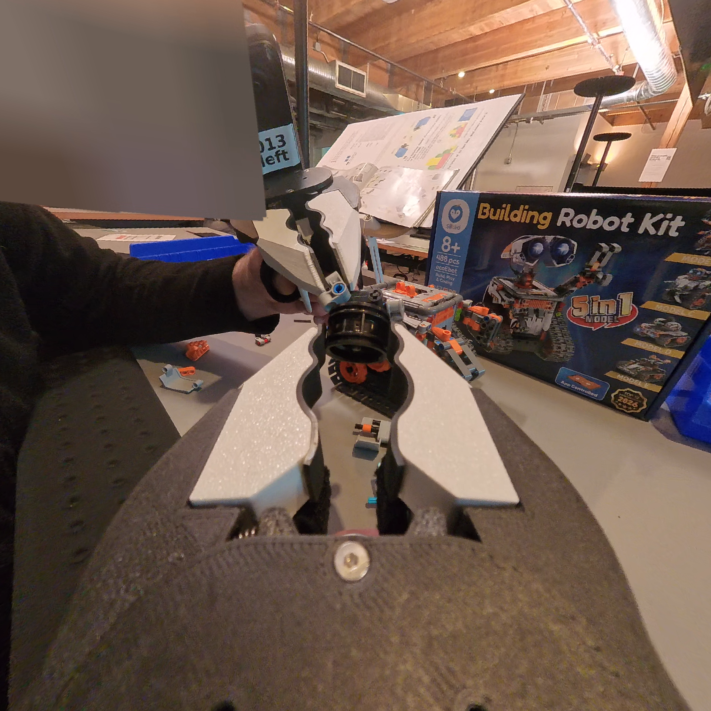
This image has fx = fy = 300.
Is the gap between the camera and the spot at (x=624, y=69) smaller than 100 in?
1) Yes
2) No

2

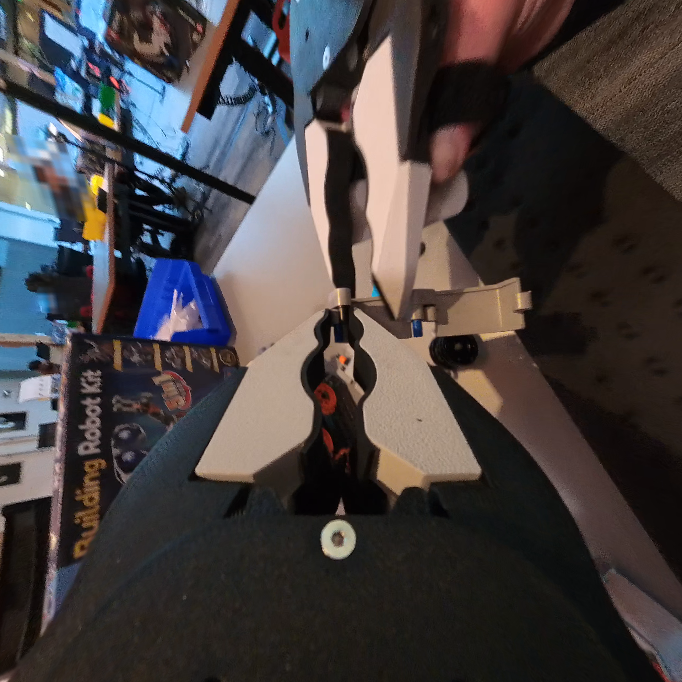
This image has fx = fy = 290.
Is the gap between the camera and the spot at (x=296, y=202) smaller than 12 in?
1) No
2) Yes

1

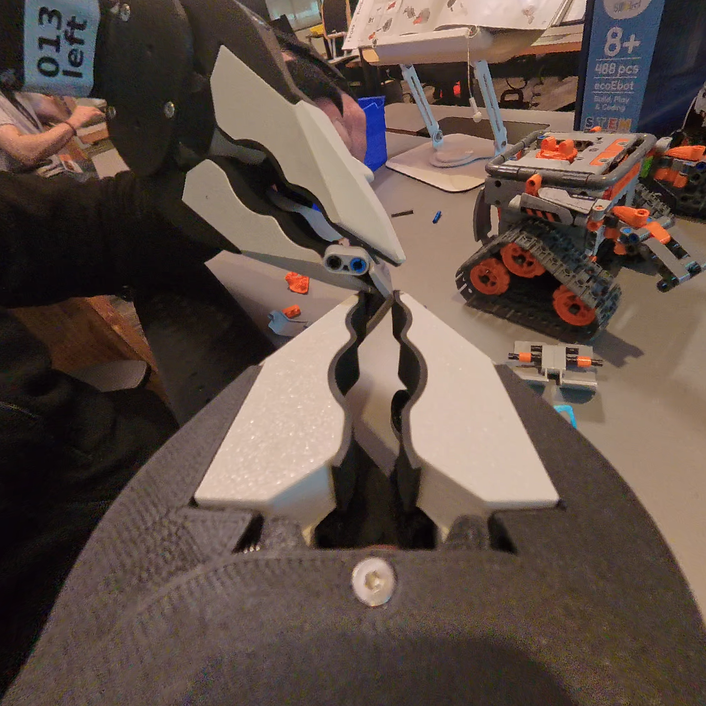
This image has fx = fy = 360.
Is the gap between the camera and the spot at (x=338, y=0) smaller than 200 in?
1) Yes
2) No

1

